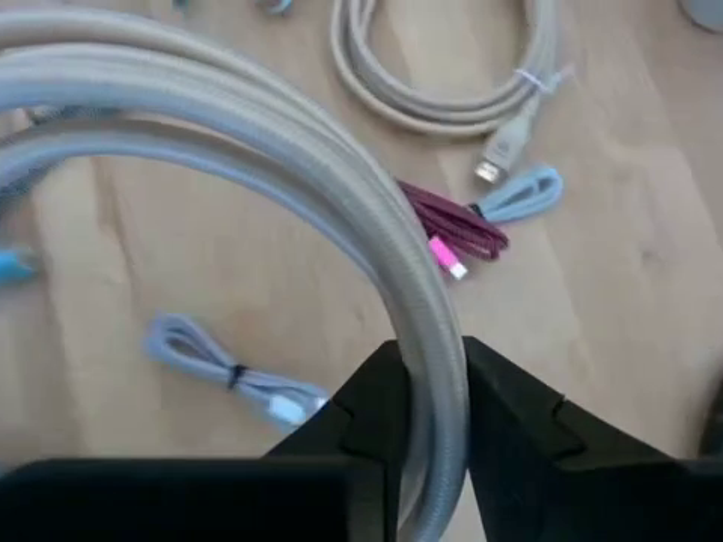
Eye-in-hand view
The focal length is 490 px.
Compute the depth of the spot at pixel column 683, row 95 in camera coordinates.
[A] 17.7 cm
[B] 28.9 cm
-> B
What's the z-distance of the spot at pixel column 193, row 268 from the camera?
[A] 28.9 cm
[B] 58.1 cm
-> A
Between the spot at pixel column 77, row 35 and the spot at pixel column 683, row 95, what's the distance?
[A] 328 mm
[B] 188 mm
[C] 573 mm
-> A
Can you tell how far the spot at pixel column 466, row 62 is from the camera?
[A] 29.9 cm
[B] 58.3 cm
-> A
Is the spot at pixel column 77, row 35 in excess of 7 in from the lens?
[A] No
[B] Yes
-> A
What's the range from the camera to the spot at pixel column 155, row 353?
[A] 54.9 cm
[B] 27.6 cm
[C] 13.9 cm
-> B
